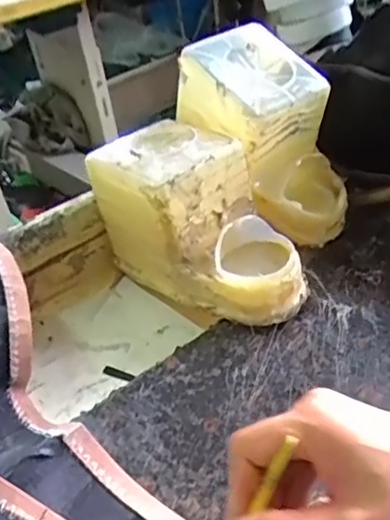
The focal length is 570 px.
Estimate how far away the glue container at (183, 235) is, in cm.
51.3
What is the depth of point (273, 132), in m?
0.513
